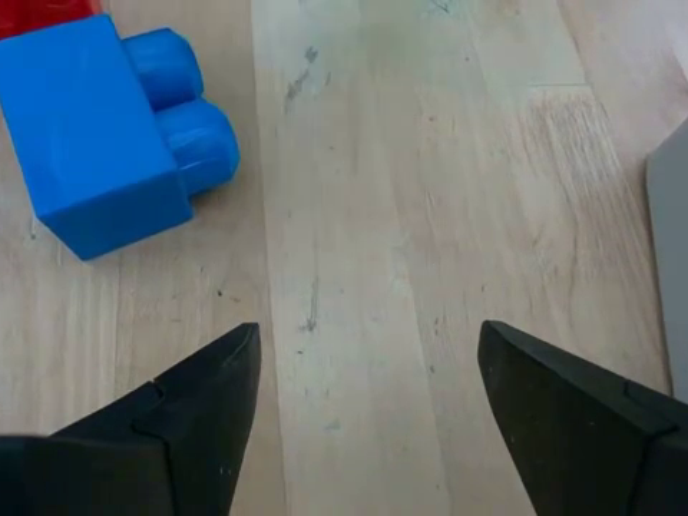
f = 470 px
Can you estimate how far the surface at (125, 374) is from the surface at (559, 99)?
195 mm.
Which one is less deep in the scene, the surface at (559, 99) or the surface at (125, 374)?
The surface at (125, 374).
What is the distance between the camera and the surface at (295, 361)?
144 mm.
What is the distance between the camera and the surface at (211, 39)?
185 mm.
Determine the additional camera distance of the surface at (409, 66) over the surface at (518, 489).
54 mm.
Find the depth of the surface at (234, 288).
149 mm.
